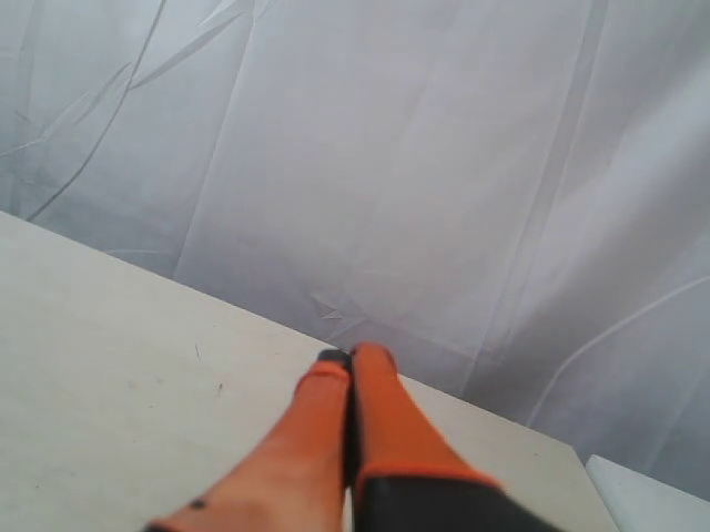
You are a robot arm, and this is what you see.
Please report the distance between the lens and the spot at (251,252). Answer in cm. Reply in plain English.

The spot at (251,252) sits 82.0 cm from the camera.

How far off is the spot at (385,79) from whoever took this picture? Answer in cm. Reply in plain English.

The spot at (385,79) has a depth from the camera of 73.9 cm.

Give me the range from the camera to the spot at (327,153). Answer in cm. Reply in plain English.

The spot at (327,153) lies at roughly 77.1 cm from the camera.

If I'm looking through this camera, how far away is the spot at (362,223)? Answer in cm. Reply in plain English.

The range from the camera to the spot at (362,223) is 79.3 cm.

depth from camera for the spot at (439,313)
Answer in cm. Reply in plain English.

In camera coordinates, the spot at (439,313) has a depth of 81.8 cm.

Check whether the distance from the camera to the spot at (697,411) exceeds 200 cm. Reply YES or NO.

NO.

